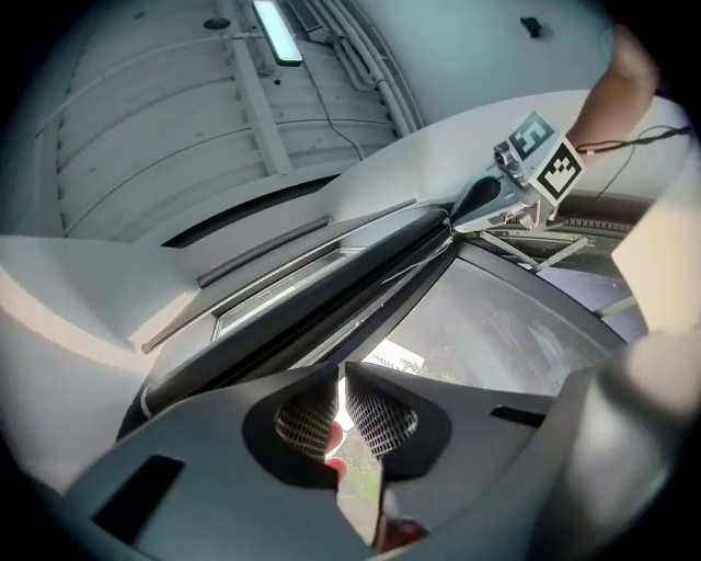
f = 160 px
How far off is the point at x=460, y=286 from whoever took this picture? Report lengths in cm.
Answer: 32.4 centimeters
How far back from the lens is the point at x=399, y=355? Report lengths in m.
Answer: 0.231 meters
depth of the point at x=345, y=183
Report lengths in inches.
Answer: 27.1 inches
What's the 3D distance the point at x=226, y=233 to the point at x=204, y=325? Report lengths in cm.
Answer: 42.2 centimeters
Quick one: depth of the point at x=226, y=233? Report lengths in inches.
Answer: 25.9 inches
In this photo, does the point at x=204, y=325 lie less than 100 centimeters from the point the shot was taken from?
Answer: yes
